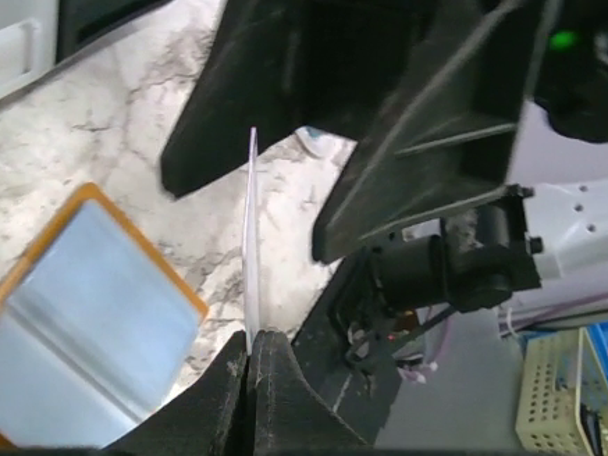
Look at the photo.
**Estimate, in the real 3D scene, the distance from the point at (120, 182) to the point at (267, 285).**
Straight line: 136 mm.

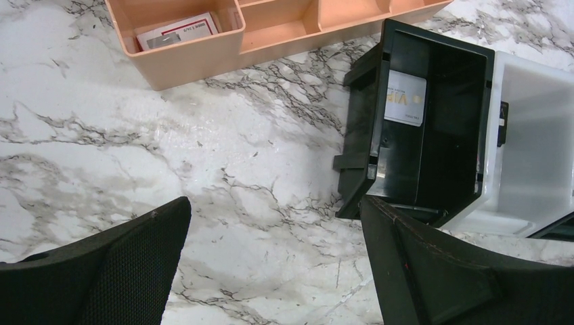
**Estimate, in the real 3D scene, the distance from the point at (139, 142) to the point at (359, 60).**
Straight line: 229 mm.

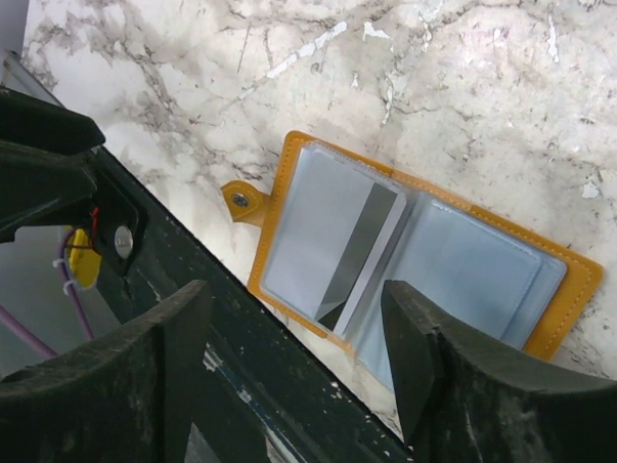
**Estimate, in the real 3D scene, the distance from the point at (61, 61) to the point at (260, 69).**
Straight line: 311 mm.

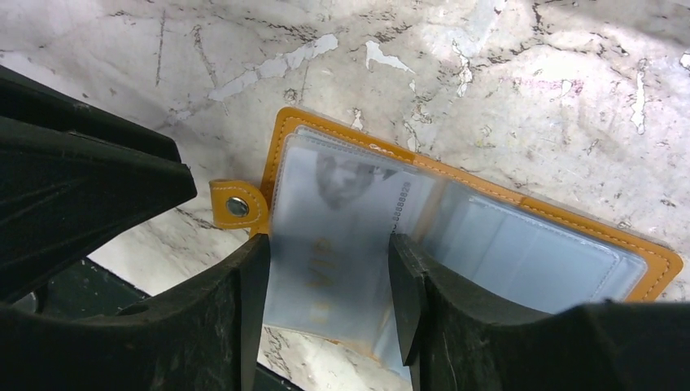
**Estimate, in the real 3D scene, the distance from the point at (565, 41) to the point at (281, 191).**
Straight line: 114 mm.

